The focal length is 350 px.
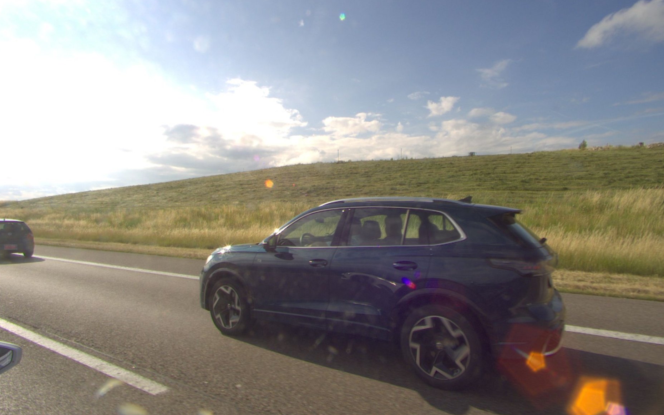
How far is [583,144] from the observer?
6772 centimetres

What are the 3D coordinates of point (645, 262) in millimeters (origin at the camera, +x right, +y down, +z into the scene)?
(8166, 1380, 9109)

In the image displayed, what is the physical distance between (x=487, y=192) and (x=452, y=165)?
2790 cm

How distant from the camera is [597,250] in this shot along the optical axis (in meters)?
9.99

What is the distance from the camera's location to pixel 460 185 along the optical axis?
3880 cm

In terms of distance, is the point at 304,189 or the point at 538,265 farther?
the point at 304,189

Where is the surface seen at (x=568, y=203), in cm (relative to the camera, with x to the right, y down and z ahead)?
(1570, -25, 2322)

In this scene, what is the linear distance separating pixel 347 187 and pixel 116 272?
39.2 meters

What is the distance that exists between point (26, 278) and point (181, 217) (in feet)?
87.7

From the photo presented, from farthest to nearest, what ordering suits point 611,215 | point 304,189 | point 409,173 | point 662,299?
point 409,173
point 304,189
point 611,215
point 662,299

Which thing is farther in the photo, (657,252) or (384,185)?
(384,185)

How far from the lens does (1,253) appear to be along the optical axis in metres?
12.5

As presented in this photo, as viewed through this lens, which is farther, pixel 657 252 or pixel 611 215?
pixel 611 215

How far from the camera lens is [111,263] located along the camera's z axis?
1147 cm

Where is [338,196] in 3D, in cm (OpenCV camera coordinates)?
(79, -133, 4215)

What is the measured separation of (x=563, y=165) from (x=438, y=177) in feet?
59.1

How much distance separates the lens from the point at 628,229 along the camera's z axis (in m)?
15.4

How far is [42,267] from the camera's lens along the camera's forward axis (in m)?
10.2

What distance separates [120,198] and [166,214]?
38.7 m

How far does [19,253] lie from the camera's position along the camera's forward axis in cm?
1445

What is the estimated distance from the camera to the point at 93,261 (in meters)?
11.7

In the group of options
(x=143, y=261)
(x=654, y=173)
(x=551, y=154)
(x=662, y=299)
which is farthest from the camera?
(x=551, y=154)

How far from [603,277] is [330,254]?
8.48 metres
